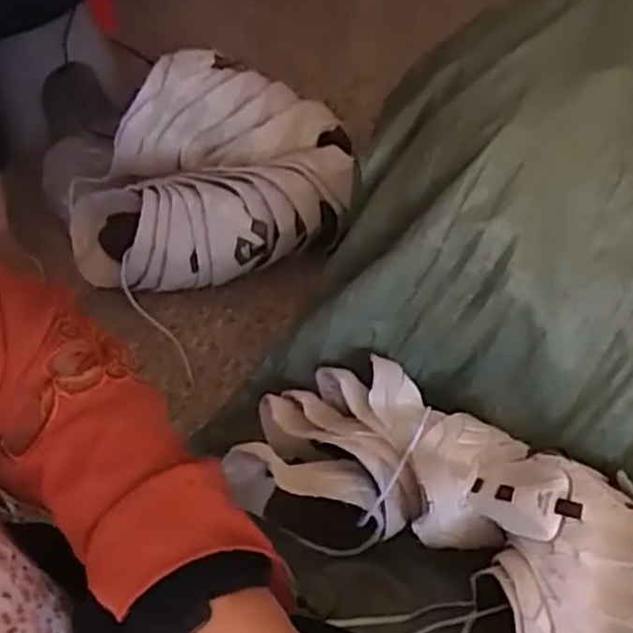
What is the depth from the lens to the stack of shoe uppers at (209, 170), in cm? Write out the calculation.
Edges: (68, 186), (354, 184)
Physical span across the view ≈ 38.9 cm
Span in the image = √((354 - 68)² + (186 - 184)²) = 286 px
Focal length ≈ 750 px
Distance from the camera = focal length · physical span / span in the image = 750 · 38.9 / 286 = 102.0 cm
